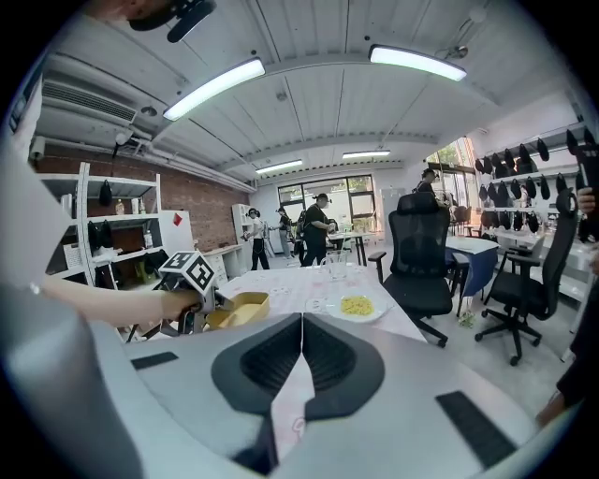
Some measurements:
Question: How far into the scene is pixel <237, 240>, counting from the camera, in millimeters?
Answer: About 4223 mm

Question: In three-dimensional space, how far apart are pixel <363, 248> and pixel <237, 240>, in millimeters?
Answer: About 3658 mm

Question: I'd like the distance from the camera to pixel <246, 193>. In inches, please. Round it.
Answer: About 196 in

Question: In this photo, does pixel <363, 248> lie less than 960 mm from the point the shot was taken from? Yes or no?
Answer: No

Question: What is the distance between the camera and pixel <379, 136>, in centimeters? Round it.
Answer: About 266 cm

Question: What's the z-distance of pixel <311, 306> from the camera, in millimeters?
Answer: About 383 mm

